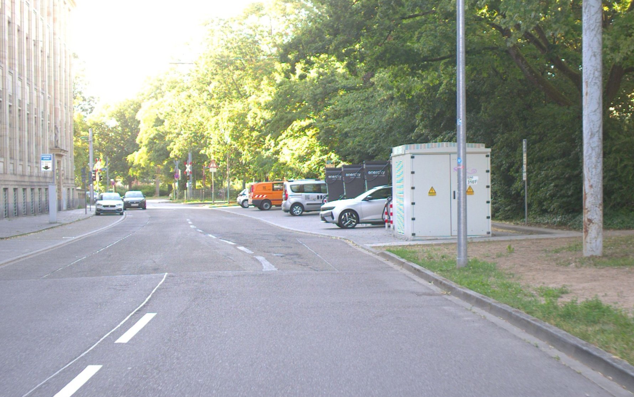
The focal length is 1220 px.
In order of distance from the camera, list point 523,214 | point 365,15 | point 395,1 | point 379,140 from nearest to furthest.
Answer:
point 395,1, point 365,15, point 523,214, point 379,140

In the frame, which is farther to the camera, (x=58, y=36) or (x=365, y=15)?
(x=58, y=36)

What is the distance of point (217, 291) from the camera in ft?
57.5

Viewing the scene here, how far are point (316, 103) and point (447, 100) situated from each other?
1176 inches

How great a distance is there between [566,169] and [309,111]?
40272mm

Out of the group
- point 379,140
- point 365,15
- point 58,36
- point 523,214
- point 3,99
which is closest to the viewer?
point 365,15

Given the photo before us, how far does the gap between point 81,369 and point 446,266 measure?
39.5 feet

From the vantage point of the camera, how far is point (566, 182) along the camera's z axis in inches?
1382

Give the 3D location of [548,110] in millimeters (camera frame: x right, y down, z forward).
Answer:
(7115, -2676, 37484)

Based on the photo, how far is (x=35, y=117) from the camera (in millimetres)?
66072

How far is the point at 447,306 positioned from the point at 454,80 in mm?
27319

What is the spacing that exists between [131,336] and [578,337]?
4.43 meters

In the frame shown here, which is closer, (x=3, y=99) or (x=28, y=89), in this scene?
(x=3, y=99)

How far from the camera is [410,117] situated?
55.7 m

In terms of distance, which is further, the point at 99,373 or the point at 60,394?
the point at 99,373

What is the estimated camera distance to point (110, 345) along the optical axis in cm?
1167

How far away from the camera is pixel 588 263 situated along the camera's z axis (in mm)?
20254

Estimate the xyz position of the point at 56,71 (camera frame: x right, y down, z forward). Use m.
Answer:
(-16.16, -7.84, 75.87)

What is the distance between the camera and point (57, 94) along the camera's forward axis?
75865 mm

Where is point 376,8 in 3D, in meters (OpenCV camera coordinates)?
(1.65, -5.21, 33.73)

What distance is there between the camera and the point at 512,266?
20898mm

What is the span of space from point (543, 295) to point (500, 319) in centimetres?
194

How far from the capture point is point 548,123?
38.8 meters
